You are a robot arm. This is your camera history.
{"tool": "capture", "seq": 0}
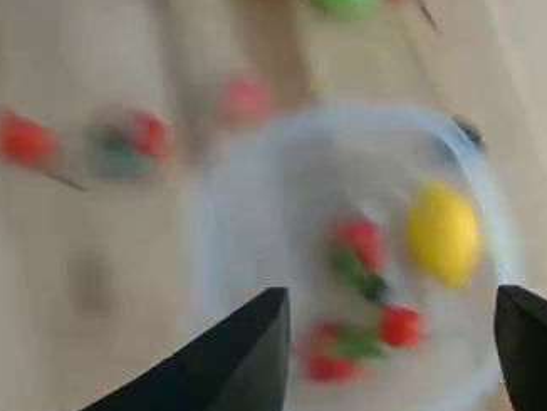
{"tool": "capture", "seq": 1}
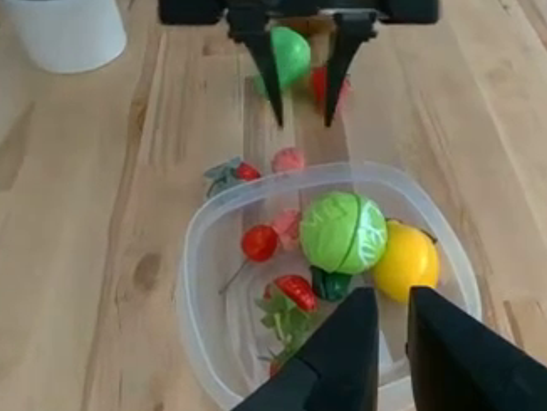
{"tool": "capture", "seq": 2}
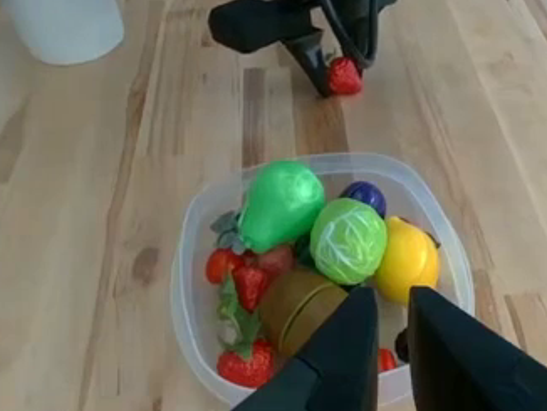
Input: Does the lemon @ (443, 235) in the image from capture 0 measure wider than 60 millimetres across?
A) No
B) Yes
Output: A
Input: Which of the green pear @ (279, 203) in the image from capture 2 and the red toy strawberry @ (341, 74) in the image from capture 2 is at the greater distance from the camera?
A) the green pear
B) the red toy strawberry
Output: B
